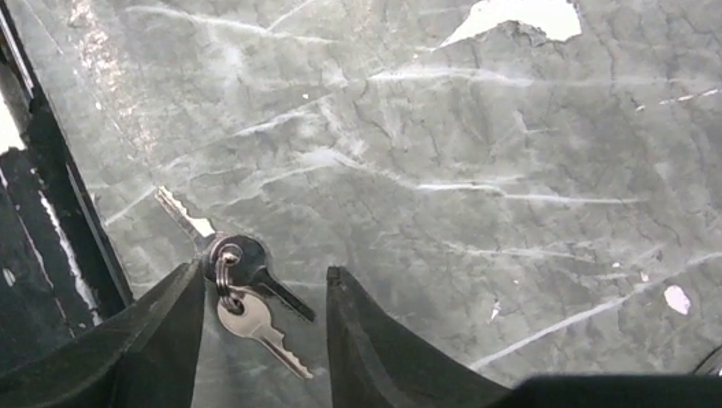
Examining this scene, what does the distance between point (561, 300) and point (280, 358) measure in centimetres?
7.6

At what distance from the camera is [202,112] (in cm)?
15.2

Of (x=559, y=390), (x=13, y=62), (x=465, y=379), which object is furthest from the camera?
(x=13, y=62)

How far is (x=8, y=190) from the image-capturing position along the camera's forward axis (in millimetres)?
150

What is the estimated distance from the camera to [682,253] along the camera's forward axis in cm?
16.4

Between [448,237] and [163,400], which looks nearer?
[163,400]

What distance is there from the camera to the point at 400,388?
0.074 metres

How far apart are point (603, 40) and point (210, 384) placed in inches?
5.36

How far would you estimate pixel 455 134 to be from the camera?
0.514ft

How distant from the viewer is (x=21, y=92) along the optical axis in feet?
0.487

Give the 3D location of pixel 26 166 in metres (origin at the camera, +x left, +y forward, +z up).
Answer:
(0.090, 0.150, 0.010)

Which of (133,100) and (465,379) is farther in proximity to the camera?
(133,100)

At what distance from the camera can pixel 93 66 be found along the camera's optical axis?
14.9 cm

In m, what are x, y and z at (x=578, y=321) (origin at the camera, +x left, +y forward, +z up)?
(-0.056, 0.164, -0.031)

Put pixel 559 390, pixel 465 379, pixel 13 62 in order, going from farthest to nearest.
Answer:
1. pixel 13 62
2. pixel 465 379
3. pixel 559 390

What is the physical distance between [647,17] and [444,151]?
0.059 meters

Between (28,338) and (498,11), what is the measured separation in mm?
153

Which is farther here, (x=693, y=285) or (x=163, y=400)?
(x=693, y=285)

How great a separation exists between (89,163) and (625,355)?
151 millimetres

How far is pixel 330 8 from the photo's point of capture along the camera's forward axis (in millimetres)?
151

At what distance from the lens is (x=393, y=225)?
0.520 ft

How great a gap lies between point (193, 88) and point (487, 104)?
0.075m

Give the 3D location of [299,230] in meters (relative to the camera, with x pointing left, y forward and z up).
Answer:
(0.017, 0.157, -0.007)
